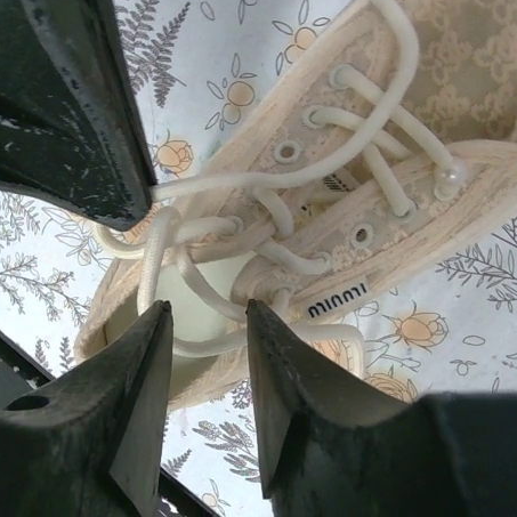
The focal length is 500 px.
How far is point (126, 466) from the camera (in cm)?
7.4
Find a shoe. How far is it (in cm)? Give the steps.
Position in the image: (453, 94)
Endpoints: (285, 75), (459, 248)
Size in the image = sqrt((459 - 285)^2 + (248 - 75)^2) = 245 px
True size: about 8.5 cm
Distance from the camera = focal length * true size / size in the image = 500 * 8.5 / 245 = 17.3 cm
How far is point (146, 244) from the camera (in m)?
0.15
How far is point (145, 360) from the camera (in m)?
0.10
